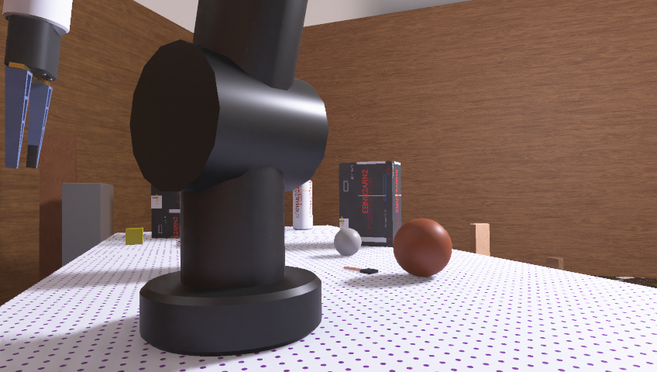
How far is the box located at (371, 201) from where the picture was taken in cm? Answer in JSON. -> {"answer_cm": 77.6}
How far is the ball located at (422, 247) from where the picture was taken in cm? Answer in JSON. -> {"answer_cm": 45.8}
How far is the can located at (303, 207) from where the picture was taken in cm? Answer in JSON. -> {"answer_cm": 113.5}
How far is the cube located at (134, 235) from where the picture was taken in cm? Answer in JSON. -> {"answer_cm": 84.1}
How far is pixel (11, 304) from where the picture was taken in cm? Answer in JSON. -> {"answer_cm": 38.0}
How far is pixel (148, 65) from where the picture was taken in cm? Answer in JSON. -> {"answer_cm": 28.9}
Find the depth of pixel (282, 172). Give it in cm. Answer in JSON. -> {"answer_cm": 30.8}
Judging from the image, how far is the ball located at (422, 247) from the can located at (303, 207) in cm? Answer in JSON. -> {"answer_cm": 69.8}
